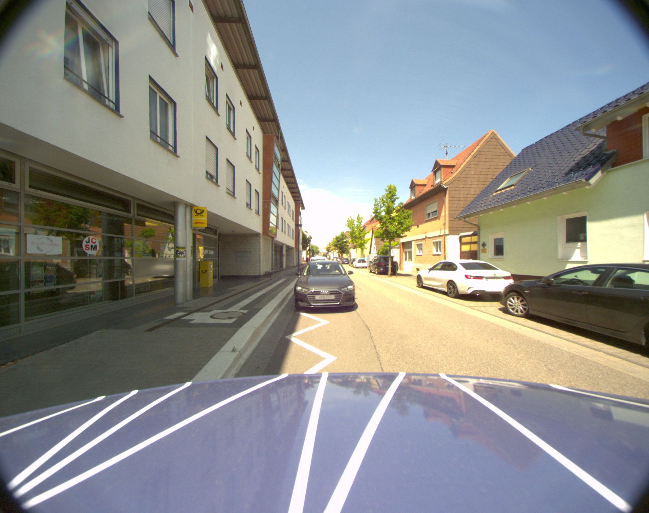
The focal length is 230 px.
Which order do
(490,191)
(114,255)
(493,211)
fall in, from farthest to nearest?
(490,191)
(493,211)
(114,255)

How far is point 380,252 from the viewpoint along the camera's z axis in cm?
3212

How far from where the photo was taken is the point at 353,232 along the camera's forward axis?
36.1m

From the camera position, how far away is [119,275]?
666cm

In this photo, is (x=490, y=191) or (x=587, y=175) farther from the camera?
(x=490, y=191)

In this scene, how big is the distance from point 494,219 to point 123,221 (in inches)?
635

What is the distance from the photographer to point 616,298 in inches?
153

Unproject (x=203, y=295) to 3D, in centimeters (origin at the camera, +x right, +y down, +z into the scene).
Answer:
(-551, 163, 1025)

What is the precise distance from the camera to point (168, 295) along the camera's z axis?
807 centimetres

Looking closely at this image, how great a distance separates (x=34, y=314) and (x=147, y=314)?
119 inches

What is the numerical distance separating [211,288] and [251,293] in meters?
2.39

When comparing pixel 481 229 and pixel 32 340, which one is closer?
pixel 32 340

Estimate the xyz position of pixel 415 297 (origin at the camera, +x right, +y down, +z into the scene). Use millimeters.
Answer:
(3696, 1605, 9423)

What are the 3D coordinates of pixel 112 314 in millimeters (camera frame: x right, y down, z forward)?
(-5332, 1394, 5687)

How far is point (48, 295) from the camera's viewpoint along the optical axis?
4293 millimetres

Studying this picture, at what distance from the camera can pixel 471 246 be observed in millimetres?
15964

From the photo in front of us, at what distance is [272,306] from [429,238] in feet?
55.6

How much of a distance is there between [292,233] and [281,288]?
21151 mm

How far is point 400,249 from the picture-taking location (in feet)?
87.1

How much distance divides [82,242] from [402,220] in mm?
16844

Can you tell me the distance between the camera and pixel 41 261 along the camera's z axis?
4.16m

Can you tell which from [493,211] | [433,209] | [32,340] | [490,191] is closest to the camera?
[32,340]

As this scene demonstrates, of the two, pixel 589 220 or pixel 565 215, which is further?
pixel 565 215
